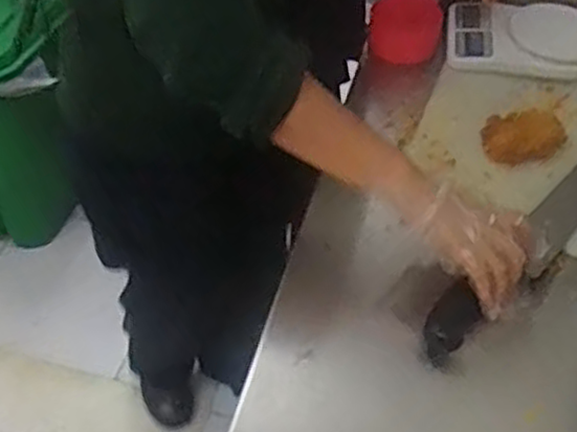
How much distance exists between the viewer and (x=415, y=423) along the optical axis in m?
0.592

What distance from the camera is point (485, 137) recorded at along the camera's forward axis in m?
0.807

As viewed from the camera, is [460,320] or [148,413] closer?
[460,320]

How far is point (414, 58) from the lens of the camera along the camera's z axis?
0.923 metres

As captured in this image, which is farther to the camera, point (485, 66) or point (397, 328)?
point (485, 66)

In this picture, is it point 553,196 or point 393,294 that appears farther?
point 553,196

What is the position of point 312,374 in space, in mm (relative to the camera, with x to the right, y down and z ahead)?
(20, 132, 614)

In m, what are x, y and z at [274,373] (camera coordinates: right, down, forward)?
(-0.011, 0.131, 0.612)

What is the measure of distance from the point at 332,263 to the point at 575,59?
45.0cm

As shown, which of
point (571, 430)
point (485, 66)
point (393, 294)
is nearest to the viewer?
point (571, 430)

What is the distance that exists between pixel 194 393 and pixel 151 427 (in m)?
0.109

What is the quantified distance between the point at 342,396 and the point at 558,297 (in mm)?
233

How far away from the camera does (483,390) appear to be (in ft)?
1.998

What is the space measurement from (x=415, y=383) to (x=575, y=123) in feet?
1.350

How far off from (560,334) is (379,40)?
444mm

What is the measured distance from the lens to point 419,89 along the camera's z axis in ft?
2.920

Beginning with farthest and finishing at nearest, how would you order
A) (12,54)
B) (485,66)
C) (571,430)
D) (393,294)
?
(12,54)
(485,66)
(393,294)
(571,430)

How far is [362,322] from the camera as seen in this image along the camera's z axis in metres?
0.652

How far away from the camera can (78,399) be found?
1566mm

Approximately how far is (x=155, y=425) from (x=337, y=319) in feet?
3.132

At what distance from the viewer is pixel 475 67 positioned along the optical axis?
89.7cm

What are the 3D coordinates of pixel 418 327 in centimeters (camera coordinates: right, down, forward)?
(11.4, 9.8, 64.5)

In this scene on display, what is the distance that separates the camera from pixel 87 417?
5.008ft
